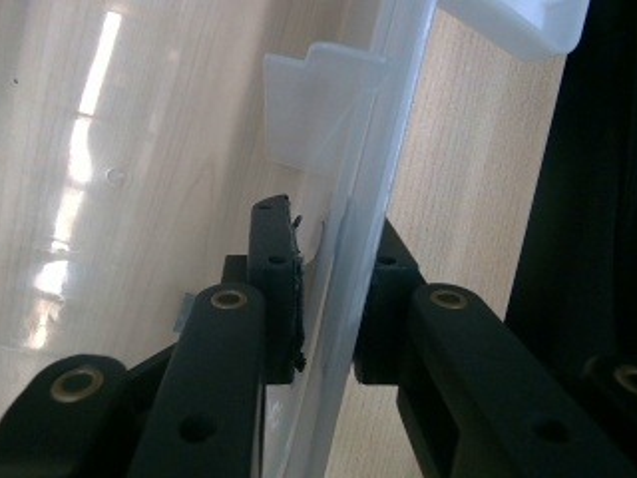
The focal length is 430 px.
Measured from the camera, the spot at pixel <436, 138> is 17.1 centimeters away.
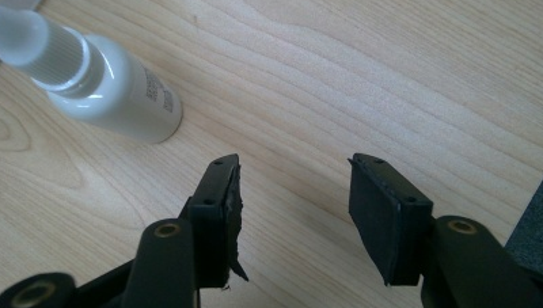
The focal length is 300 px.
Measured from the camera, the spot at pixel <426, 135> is 13.7 centimeters away.
